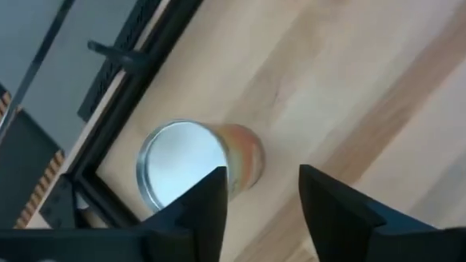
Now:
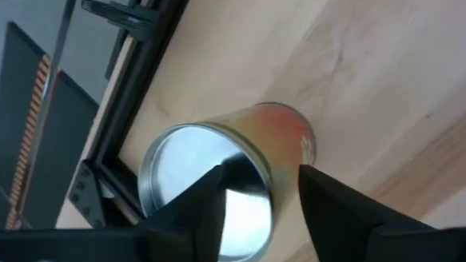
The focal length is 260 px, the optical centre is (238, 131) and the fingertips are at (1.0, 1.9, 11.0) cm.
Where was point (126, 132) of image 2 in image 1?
[106, 151]
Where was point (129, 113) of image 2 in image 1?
[111, 135]
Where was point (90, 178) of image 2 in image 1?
[67, 190]
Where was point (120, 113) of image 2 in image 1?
[104, 135]
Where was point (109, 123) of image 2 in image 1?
[93, 142]
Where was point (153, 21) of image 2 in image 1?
[145, 60]
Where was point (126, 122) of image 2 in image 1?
[108, 143]
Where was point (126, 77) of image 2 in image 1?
[115, 103]
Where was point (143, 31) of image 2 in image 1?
[135, 67]
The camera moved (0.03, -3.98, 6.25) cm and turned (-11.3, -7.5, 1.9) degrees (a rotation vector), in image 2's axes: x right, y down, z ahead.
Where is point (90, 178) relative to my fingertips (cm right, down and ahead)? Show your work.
Match in image 1: (67, 190)
Lens distortion: small
Corrected for the turn = (67, 190) rotated by (11.3, 7.5, -1.9) degrees = (117, 140)
Parallax in y = 140 - 178 = -38 px
Pixels from centre = 140 - 131 = 9 px
Depth = (focal length * move down - pixels from centre * move ahead) / parallax = (260 * (-3.98) - 9 * 6.25) / (-38) = (-1034.8 - 56.25) / (-38) = -1091.05 / (-38) = 28.7 cm
Right of the camera ~ -16.5 cm
Down from the camera ~ 5.2 cm
Offset = (right, down, depth) - fingertips = (-16.5, 5.2, 28.7) - (1.0, 1.9, 11.0) = (-17.5, 3.3, 17.7) cm
Would closing now pinch that exact spot? no
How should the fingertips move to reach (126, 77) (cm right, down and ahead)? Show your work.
Match in image 1: (115, 103)
Lens distortion: small
Corrected for the turn = (115, 103) rotated by (11.3, 7.5, -1.9) degrees = (149, 56)
Parallax in x = 149 - 126 = 23 px
Pixels from centre = 149 - 238 = -89 px
Depth = (focal length * move right - pixels from centre * move ahead) / parallax = (260 * 0.03 - (-89) * 6.25) / 23 = (7.8 - (-556.25)) / 23 = 564.05 / 23 = 24.5 cm
Right of the camera = (x - centre x) * depth / focal length = (126 - 238) * 24.5 / 260 = -10.6 cm
Down from the camera = (y - centre y) * depth / focal length = (77 - 131) * 24.5 / 260 = -5.1 cm
Offset = (right, down, depth) - fingertips = (-10.6, -5.1, 24.5) - (1.0, 1.9, 11.0) = (-11.6, -7.0, 13.5) cm
Would closing now pinch that exact spot? no
